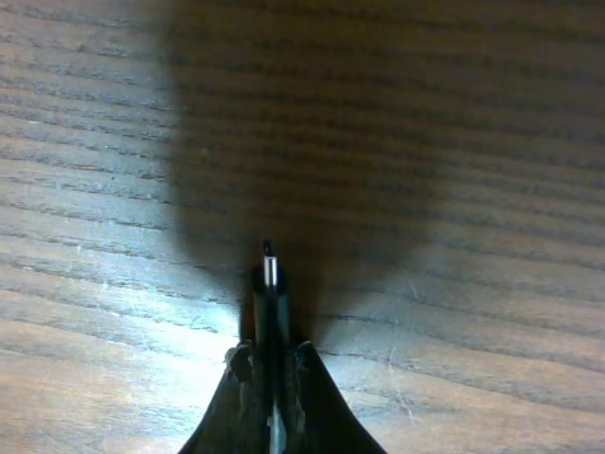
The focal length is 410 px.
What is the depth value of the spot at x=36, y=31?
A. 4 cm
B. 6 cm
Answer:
B
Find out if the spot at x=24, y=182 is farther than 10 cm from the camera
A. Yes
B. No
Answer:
B
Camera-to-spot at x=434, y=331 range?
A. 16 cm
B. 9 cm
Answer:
B
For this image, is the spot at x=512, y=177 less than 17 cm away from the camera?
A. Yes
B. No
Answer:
A
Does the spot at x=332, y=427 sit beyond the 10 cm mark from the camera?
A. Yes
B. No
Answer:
B
